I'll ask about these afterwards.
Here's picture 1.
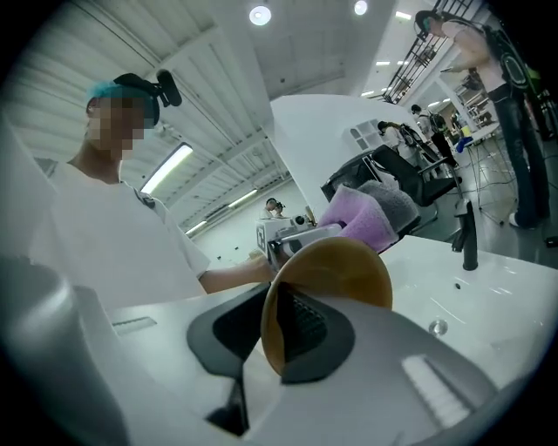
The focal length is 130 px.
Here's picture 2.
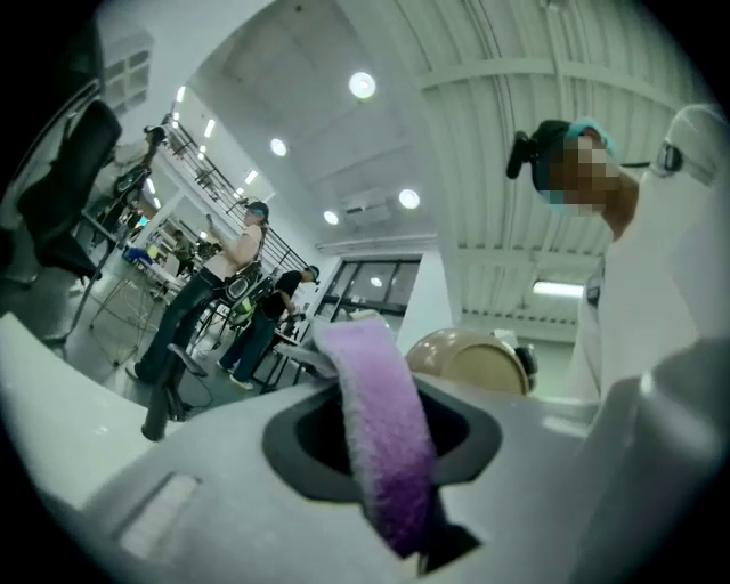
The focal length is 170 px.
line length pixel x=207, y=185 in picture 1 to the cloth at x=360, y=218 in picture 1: 381 centimetres
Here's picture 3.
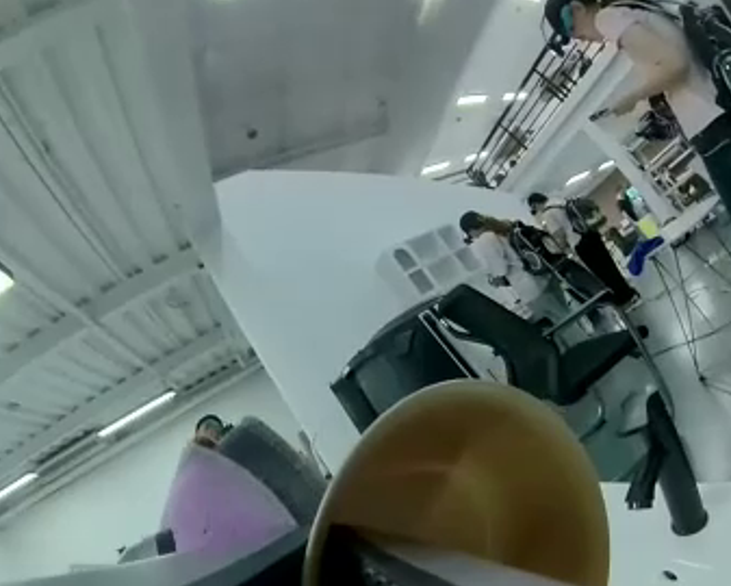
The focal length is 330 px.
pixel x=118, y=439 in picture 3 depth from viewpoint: 381 centimetres
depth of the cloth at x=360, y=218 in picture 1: 12 centimetres
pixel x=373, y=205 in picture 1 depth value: 11 centimetres
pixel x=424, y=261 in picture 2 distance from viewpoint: 505 centimetres
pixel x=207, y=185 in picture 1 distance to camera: 330 centimetres
